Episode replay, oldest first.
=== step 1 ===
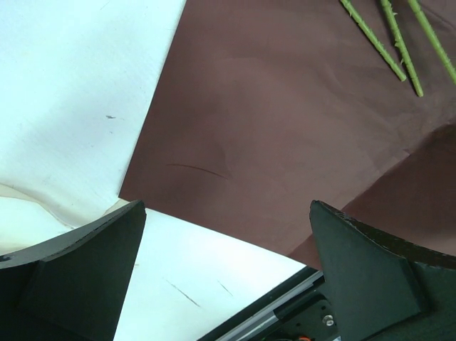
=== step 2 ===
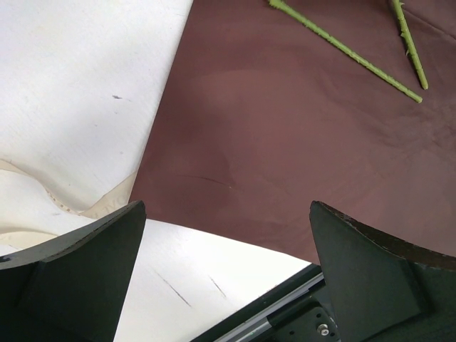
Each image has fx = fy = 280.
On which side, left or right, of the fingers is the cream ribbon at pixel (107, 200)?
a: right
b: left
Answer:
b
